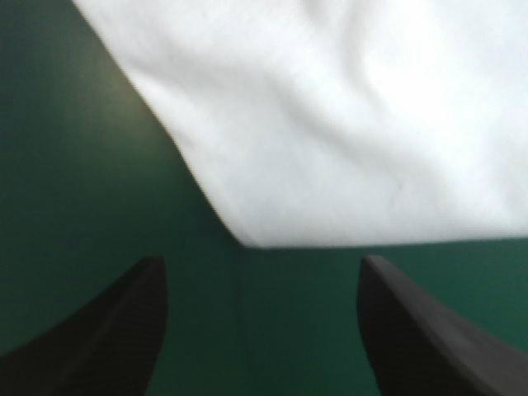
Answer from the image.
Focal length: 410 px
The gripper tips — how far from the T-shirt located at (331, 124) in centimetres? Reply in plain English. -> Distance from the claw tips to the T-shirt located at (331, 124) is estimated at 5.6 cm.
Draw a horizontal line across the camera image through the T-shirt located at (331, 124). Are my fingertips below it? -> Yes.
